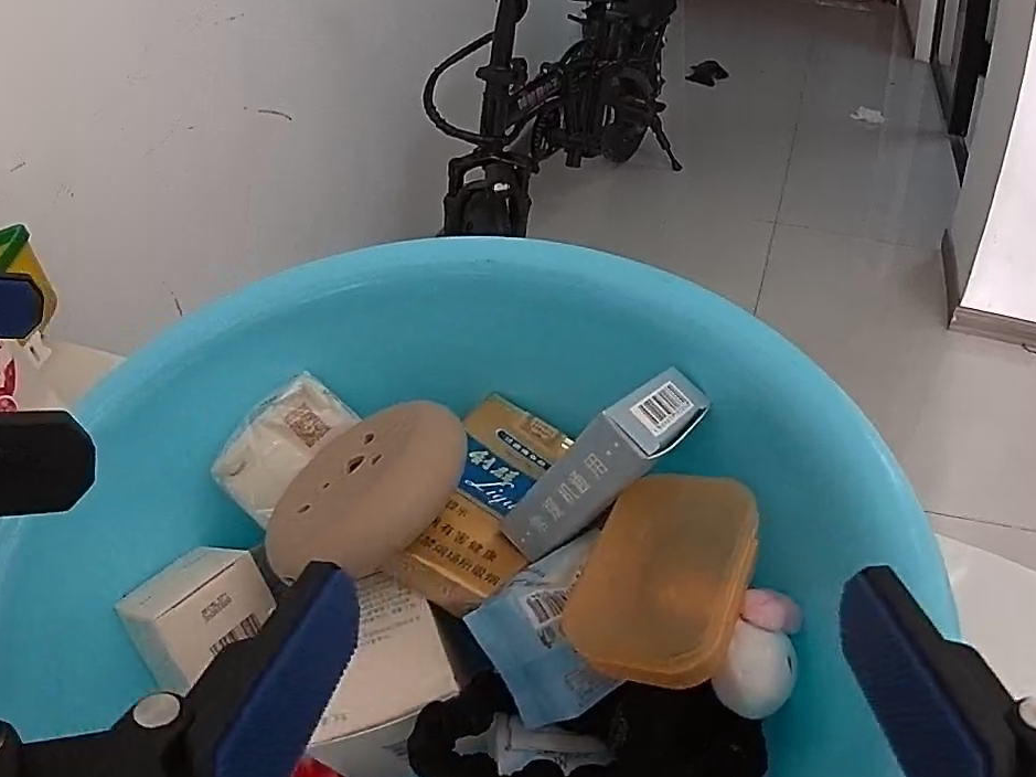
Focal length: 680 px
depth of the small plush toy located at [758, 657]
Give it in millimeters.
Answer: The small plush toy located at [758, 657] is at a depth of 160 millimeters.
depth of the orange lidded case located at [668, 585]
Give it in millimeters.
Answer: The orange lidded case located at [668, 585] is at a depth of 165 millimeters.
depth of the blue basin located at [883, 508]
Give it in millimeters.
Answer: The blue basin located at [883, 508] is at a depth of 161 millimeters.
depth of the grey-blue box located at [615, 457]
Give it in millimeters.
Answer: The grey-blue box located at [615, 457] is at a depth of 188 millimeters.
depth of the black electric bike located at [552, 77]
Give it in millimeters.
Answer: The black electric bike located at [552, 77] is at a depth of 1303 millimeters.
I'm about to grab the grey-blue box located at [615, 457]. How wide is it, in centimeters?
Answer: Measured across, the grey-blue box located at [615, 457] comes to 1.9 centimeters.
